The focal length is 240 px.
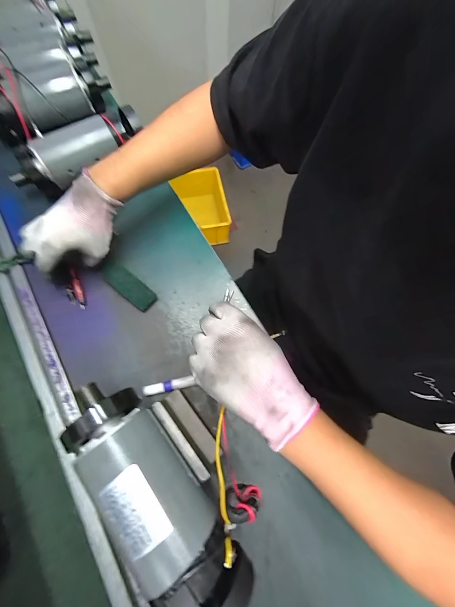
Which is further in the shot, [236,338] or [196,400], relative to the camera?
[196,400]

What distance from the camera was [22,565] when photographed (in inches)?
11.58

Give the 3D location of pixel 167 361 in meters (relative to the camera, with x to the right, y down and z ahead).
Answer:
(-0.095, 0.090, 0.372)

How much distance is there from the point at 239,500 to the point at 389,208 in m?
0.307

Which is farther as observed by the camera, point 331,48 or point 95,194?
point 95,194

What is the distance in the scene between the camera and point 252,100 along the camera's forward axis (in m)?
0.276

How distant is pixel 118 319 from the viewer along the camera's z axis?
1.253ft

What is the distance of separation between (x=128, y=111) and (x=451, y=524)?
26.75 inches

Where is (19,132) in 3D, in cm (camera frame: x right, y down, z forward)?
(-40.4, -33.2, 46.2)

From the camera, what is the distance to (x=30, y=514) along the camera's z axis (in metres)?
0.312

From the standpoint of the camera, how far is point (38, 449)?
33.2cm

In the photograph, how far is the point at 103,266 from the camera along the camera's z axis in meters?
0.393

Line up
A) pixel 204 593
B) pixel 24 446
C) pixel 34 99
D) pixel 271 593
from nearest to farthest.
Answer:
1. pixel 204 593
2. pixel 271 593
3. pixel 24 446
4. pixel 34 99

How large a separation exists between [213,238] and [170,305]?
2.843 feet

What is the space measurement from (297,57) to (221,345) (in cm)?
28.2

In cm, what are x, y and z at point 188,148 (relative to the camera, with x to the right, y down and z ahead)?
(-5.6, -22.2, 34.2)

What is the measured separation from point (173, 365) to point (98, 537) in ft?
0.748

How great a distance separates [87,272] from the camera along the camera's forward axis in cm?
39.1

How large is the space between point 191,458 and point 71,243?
0.309 meters

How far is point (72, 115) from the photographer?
47.9 centimetres

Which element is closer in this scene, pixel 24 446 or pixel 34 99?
pixel 24 446

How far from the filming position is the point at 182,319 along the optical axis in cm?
39.6

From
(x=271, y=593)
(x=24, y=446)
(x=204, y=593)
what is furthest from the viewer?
(x=24, y=446)
